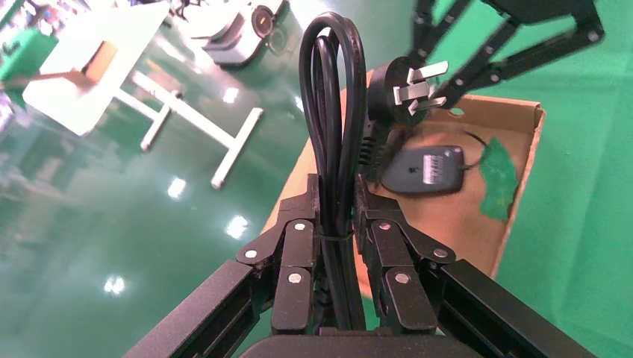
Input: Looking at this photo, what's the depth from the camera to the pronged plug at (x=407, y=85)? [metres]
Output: 0.306m.
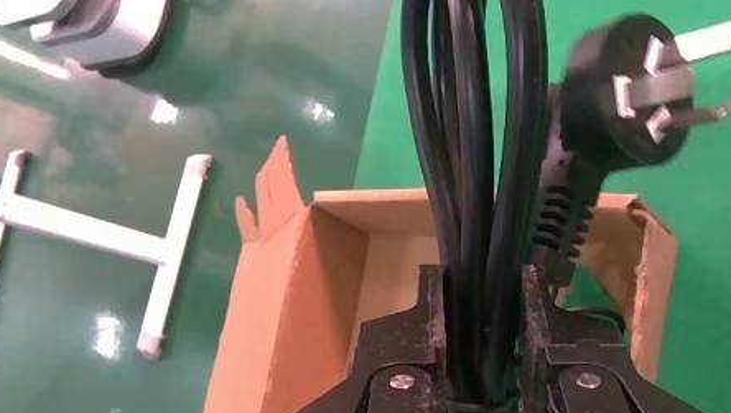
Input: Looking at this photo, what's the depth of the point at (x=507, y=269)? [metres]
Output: 0.148m.
